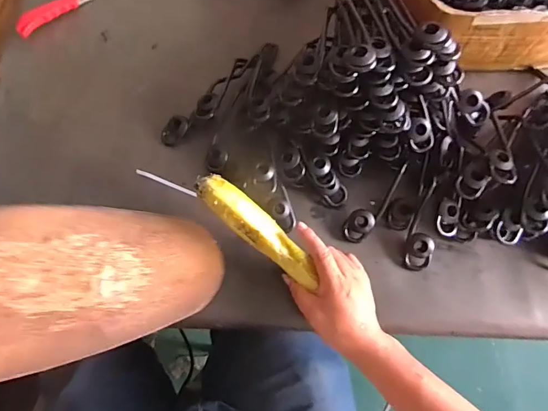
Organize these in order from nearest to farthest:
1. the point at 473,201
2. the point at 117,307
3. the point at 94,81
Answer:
the point at 117,307 < the point at 473,201 < the point at 94,81

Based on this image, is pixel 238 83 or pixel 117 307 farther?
pixel 238 83

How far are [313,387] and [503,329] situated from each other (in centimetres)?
25.7

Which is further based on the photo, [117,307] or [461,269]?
[461,269]

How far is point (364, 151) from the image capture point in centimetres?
59.2

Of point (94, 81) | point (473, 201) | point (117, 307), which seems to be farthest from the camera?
point (94, 81)

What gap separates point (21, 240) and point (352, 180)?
46.1cm

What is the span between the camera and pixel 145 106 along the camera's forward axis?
630 millimetres

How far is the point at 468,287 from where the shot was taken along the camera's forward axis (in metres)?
0.58

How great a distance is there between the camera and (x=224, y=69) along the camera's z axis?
68.5 centimetres

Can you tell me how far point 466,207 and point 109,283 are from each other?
1.565 feet

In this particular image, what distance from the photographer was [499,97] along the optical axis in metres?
0.65

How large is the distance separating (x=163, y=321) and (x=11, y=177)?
1.024 feet

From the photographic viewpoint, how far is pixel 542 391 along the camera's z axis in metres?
1.21

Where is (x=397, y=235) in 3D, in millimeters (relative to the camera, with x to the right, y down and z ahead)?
(170, 40, 584)

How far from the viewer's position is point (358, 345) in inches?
18.79

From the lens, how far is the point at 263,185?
556mm

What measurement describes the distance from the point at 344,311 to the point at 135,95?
46.0 cm

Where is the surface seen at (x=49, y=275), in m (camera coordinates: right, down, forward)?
(-0.274, 0.085, 0.472)

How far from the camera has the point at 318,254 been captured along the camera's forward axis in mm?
487

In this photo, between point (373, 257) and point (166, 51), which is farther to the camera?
point (166, 51)

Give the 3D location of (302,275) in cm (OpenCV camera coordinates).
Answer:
(3.3, 8.5, 50.5)

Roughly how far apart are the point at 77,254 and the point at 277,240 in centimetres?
25.2
